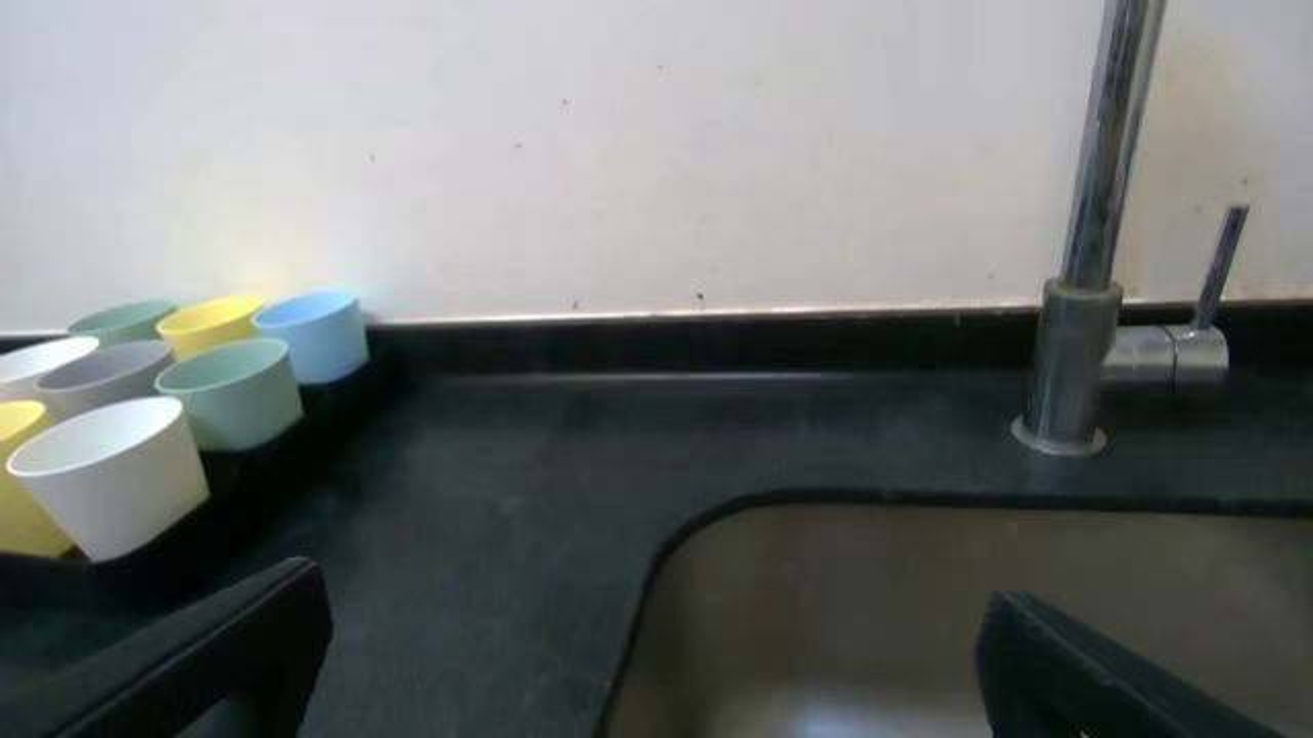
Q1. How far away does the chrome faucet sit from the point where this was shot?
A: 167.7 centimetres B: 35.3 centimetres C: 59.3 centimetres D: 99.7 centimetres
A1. B

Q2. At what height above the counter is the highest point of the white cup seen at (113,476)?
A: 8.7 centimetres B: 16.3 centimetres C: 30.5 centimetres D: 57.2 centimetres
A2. A

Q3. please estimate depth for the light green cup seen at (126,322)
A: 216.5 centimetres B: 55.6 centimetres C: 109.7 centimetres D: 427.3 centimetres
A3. B

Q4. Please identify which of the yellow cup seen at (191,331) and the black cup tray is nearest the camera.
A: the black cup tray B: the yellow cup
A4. A

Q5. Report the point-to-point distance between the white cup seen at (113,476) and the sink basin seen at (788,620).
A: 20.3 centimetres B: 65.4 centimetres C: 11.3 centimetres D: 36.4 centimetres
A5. D

